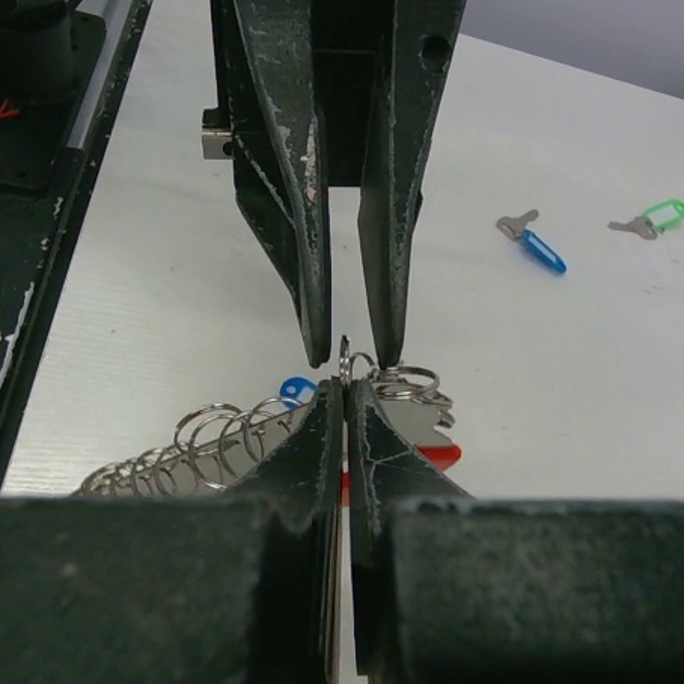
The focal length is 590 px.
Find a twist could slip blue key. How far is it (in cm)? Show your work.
Position in the image: (541, 250)
Opposite edges: (522, 232), (563, 272)
Size in the image = sqrt((563 - 522)^2 + (272 - 232)^2) = 57 px
Physical size: about 4.6 cm
Distance = focal length * physical size / size in the image = 590 * 4.6 / 57 = 47.6 cm
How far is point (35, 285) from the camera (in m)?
0.338
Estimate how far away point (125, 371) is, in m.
0.327
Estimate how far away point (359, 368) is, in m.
0.371
